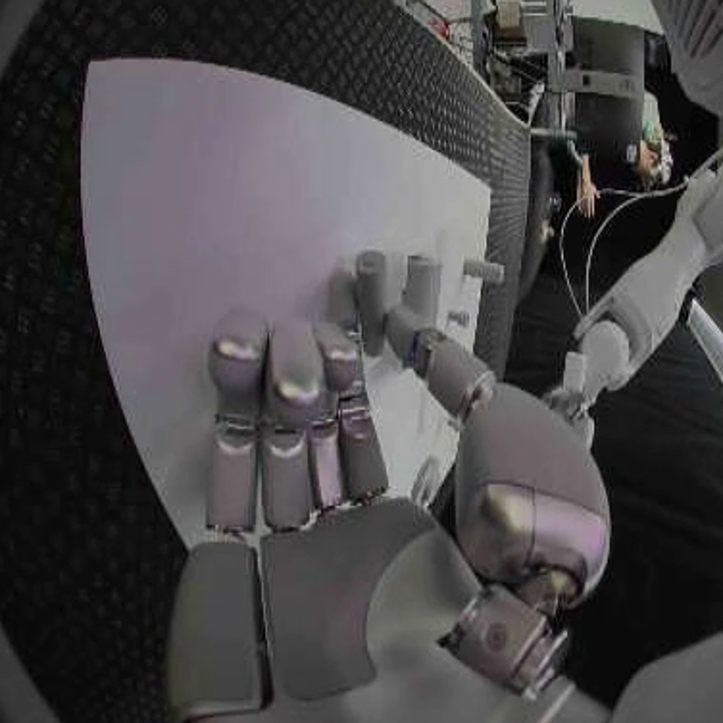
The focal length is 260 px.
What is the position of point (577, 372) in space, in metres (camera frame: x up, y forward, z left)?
(-0.015, 0.291, -0.312)

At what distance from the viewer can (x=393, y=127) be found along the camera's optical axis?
0.136 m

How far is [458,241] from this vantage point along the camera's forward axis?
239 millimetres

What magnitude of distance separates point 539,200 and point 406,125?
1422mm

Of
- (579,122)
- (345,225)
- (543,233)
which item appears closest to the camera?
(345,225)

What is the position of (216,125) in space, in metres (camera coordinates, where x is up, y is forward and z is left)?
(0.068, 0.072, 0.056)

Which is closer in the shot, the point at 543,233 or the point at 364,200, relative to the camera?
the point at 364,200

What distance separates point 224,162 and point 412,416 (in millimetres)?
222

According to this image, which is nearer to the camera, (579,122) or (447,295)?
(447,295)

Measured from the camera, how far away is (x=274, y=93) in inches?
3.23

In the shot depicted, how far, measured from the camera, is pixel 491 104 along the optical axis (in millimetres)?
248

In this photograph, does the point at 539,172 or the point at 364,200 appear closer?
the point at 364,200

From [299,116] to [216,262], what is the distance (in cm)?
6.3

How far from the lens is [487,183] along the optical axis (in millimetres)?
280

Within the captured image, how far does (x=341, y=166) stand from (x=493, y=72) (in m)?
1.290

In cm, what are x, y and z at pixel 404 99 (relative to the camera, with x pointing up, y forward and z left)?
(14.1, 13.6, -2.5)

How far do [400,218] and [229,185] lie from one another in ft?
0.372

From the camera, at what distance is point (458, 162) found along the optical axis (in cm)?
20.8

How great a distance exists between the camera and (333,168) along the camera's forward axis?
0.115 m

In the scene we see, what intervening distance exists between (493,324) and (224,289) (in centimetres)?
47.1

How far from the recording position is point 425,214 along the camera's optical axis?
0.602 ft

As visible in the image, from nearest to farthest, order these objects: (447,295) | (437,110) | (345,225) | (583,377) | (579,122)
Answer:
(345,225), (437,110), (447,295), (583,377), (579,122)

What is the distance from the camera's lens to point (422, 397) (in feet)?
0.832
